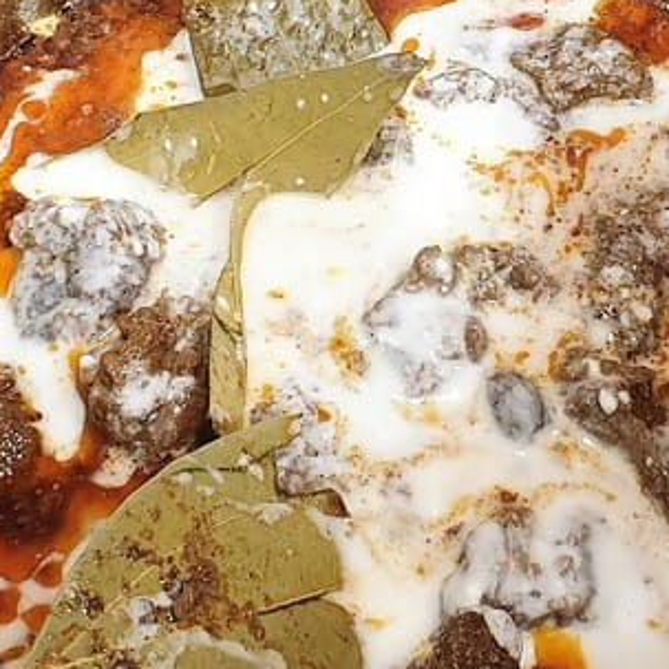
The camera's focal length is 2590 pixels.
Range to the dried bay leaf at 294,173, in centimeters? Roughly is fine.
46
